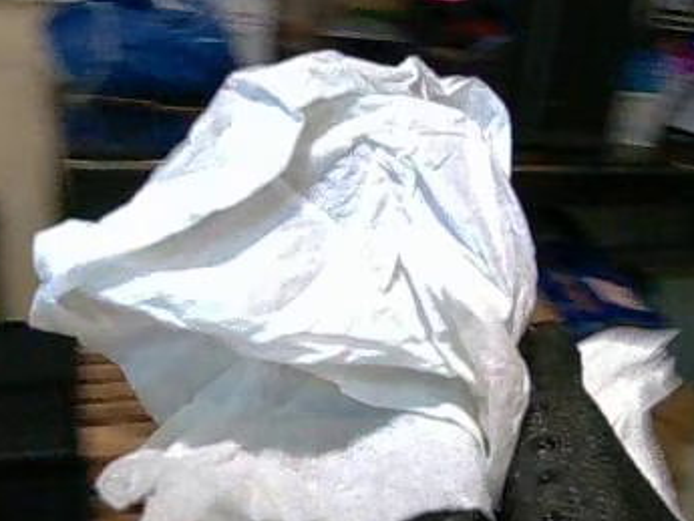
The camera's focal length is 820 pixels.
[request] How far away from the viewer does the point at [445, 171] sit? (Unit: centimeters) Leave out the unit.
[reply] 9.5
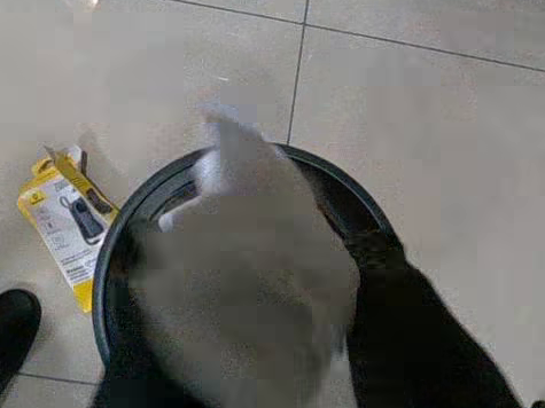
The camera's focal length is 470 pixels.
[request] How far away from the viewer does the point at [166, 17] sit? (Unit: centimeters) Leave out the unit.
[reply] 65.7
